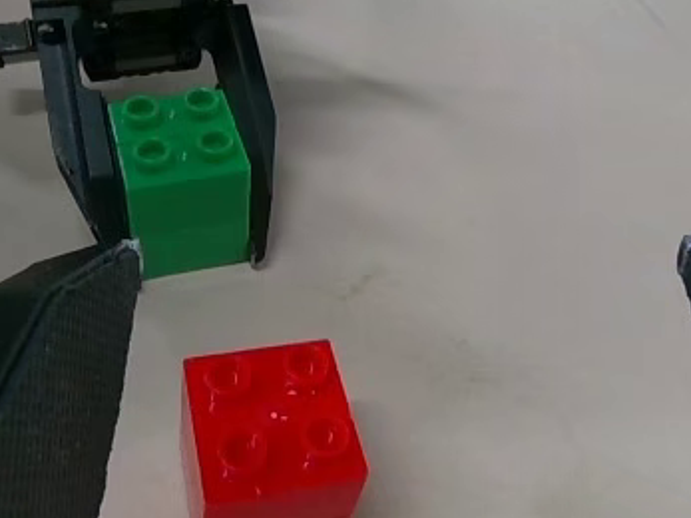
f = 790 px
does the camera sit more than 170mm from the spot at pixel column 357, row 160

yes

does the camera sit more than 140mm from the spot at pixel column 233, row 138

yes

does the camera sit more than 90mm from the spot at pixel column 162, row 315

yes

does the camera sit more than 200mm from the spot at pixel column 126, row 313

no

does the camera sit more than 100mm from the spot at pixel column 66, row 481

no

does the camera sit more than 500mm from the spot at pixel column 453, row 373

no

